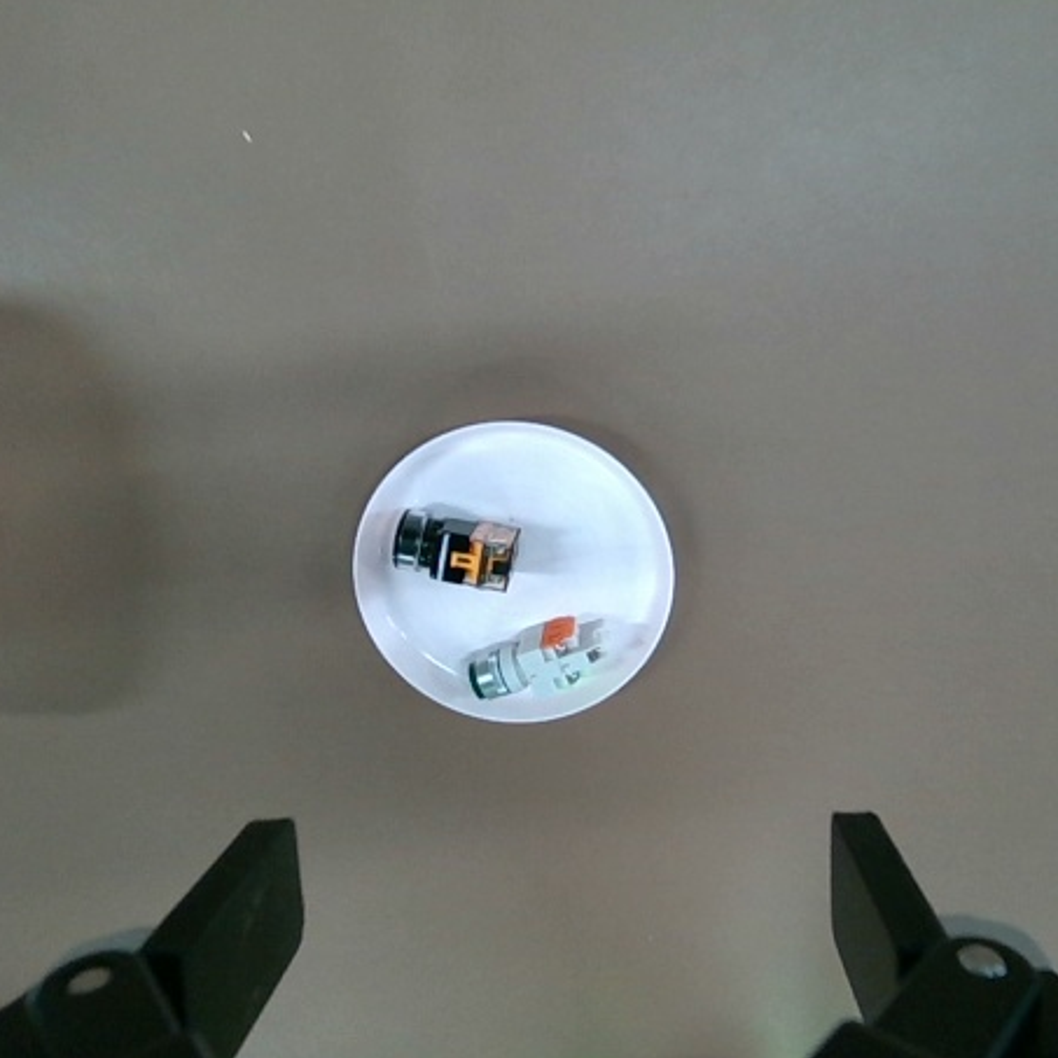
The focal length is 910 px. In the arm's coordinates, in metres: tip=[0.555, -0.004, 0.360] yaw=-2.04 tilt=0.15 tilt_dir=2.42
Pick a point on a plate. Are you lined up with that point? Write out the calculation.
Plate: at (585, 512)
Where the gripper would land: (623, 438)
Offset right in the image ~ -0.023 m
Offset up in the image ~ -0.042 m
Image right, in the arm's axes = (cos(yaw), sin(yaw)) = (cos(-2.04), sin(-2.04)) = (-0.452, -0.892)
Image up, in the arm's axes = (-sin(yaw), cos(yaw)) = (0.892, -0.452)
Move = offset right * image right + offset up * image up = -0.023 * (-0.452, -0.892) + (-0.042) * (0.892, -0.452) = (-0.027, 0.040) m
Goal = tip + move = (0.555, -0.004) + (-0.027, 0.040) = (0.528, 0.036) m
Length of the move = sqrt((-0.027)**2 + 0.040**2) = 0.048 m
Lined up (within 0.02 m)? 0.048 >= 0.02, so no
